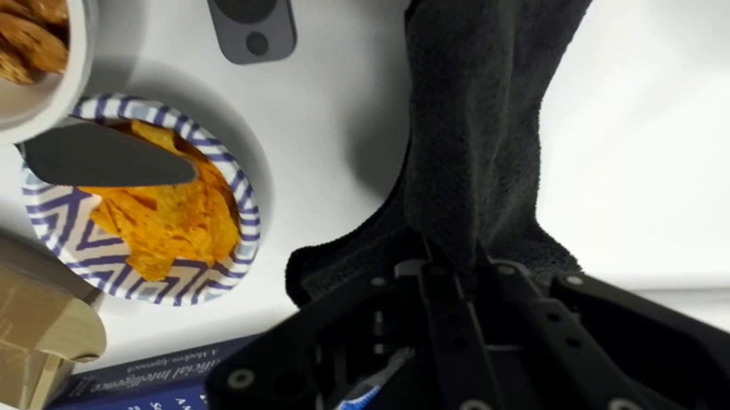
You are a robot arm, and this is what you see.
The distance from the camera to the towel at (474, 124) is 143 millimeters.
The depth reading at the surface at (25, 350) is 275 millimeters.
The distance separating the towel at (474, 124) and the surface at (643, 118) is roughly 193 millimeters.
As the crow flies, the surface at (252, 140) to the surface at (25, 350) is 202 millimeters.
